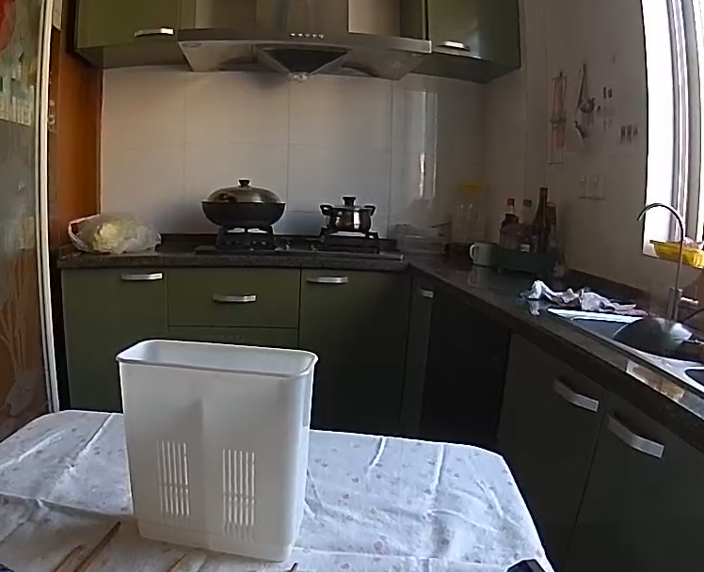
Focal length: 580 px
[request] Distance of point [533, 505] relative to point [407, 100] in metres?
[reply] 2.01 m
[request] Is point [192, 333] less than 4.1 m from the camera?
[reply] yes
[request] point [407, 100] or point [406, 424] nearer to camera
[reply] point [406, 424]
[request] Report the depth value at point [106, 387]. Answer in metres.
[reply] 2.01 m
